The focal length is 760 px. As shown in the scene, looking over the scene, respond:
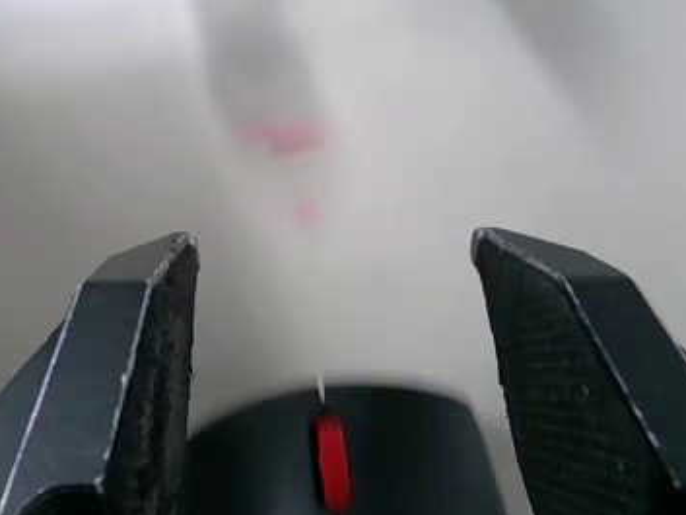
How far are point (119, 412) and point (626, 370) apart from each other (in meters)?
0.042

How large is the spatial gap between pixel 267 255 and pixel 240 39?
2.98 inches

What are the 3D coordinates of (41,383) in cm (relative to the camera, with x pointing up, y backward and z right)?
(-1.1, -6.4, -2.5)

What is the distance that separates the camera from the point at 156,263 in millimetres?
78

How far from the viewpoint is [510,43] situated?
223 millimetres

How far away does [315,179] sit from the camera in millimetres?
201

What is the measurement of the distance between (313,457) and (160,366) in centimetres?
5.4

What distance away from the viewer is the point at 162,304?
75 millimetres

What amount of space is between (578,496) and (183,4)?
0.203m

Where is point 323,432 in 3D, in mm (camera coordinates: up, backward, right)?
(-27, -122, -3)

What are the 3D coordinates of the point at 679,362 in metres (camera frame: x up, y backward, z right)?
(-0.009, -0.069, 0.028)

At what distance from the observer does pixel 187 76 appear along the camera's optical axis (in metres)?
0.220

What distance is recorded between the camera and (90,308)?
7.0 cm

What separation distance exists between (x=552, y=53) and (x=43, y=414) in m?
0.192

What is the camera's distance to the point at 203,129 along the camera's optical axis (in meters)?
0.210

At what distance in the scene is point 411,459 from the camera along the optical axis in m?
0.124

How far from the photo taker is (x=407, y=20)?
22.9 cm

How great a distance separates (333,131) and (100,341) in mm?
149
